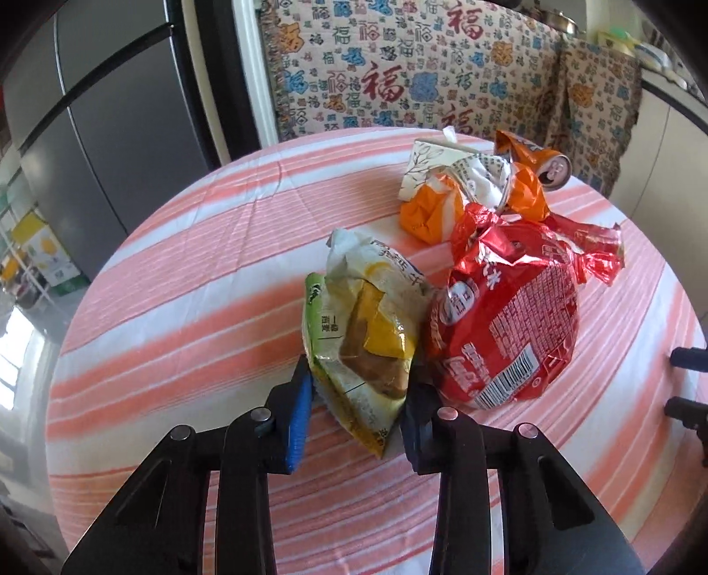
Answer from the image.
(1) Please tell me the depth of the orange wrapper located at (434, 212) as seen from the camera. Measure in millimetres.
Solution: Approximately 172 mm.
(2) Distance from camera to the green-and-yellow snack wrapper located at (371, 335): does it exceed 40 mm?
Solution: Yep.
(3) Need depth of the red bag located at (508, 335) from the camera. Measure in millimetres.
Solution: Approximately 87 mm.
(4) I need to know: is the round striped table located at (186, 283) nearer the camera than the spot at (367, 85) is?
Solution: Yep.
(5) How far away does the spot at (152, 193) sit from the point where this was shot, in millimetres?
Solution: Approximately 796 mm.
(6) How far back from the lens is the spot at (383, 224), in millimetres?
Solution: Approximately 220 mm.
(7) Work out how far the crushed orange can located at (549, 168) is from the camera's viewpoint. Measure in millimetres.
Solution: Approximately 219 mm.
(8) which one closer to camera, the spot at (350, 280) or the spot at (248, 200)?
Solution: The spot at (350, 280).
